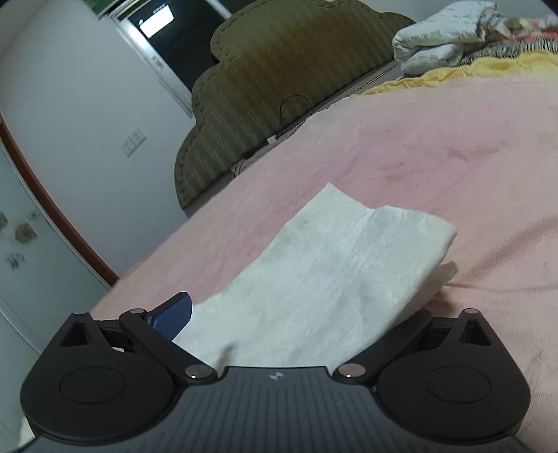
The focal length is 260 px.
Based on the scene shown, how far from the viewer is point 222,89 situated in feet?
3.643

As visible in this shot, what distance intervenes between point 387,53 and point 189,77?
109.7cm

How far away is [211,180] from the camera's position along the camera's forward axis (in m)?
1.271

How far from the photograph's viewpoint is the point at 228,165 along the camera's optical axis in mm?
1252

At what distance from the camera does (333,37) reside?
104.4cm

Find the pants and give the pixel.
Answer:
(324, 272)

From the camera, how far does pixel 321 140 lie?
0.367 metres

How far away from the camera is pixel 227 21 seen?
38.52 inches

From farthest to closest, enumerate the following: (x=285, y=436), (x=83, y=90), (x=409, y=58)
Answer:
(x=83, y=90)
(x=409, y=58)
(x=285, y=436)

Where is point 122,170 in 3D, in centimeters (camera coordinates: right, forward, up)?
(-85.8, 121.5, 35.6)

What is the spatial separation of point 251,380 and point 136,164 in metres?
1.453

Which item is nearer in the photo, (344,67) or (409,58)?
(409,58)

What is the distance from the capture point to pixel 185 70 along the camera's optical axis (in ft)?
3.700

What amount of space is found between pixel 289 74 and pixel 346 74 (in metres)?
0.301

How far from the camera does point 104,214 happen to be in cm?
126.5

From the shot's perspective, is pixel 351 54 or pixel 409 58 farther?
pixel 351 54

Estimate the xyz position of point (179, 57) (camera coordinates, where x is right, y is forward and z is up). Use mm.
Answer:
(-535, 1095, 967)

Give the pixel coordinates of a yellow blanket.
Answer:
[470,69]

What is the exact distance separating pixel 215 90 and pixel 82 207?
1.022 meters
